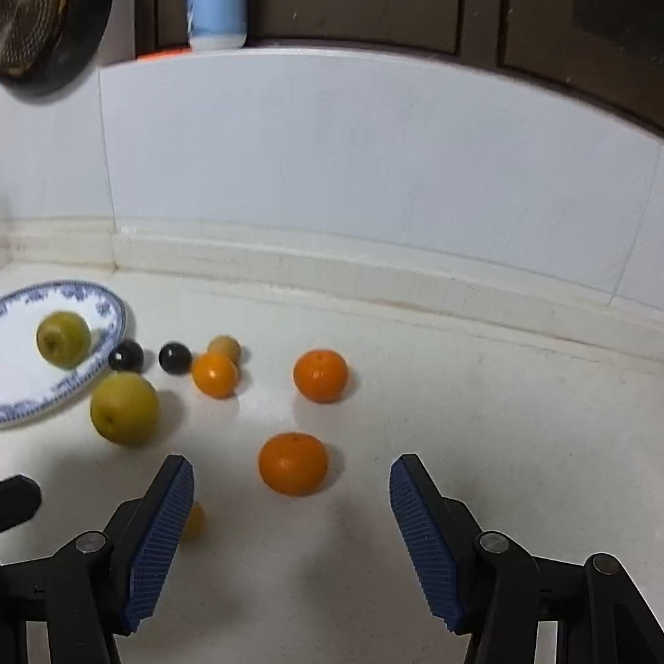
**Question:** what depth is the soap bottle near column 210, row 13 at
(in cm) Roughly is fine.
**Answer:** 29cm.

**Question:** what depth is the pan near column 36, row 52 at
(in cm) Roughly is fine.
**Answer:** 28cm.

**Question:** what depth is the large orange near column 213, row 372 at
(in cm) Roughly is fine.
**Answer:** 30cm.

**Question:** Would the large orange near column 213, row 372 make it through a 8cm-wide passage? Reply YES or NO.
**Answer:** YES.

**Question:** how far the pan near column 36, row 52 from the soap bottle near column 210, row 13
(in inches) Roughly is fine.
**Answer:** 8in.

